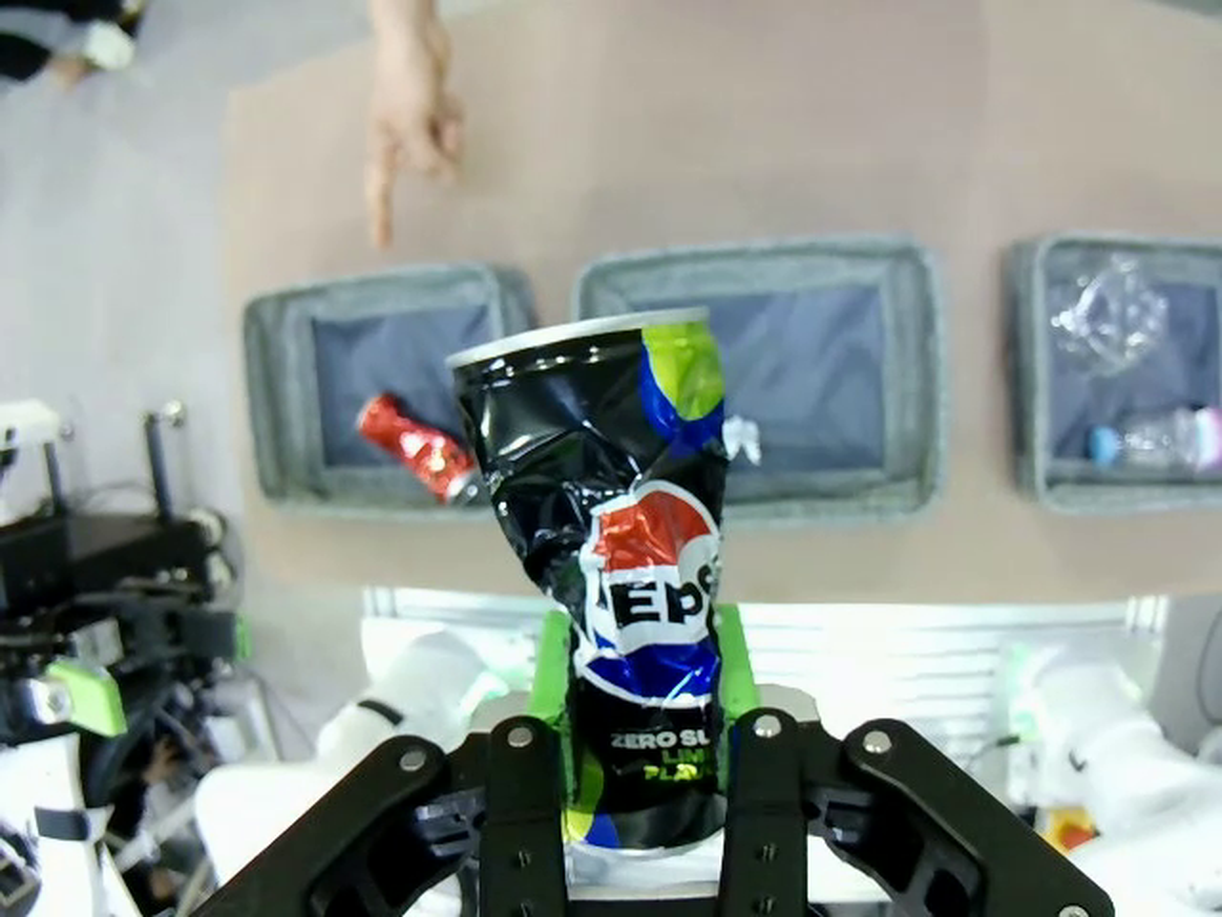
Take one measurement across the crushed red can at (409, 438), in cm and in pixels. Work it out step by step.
True size ≈ 13.1 cm
Opposite edges: (368, 404), (472, 491)
Size in pixels = √((472 − 368)² + (491 − 404)²) = 136 px
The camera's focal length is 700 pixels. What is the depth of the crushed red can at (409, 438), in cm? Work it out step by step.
Depth = focal length × true size / size in pixels = 700 × 13.1 / 136 = 67.4 cm
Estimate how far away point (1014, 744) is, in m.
0.689
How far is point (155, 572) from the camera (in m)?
1.603
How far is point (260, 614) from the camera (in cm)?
195.5
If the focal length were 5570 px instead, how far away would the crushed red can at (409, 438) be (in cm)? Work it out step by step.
Depth = focal length × true size / size in pixels = 5570 × 13.1 / 136 = 536.5 cm
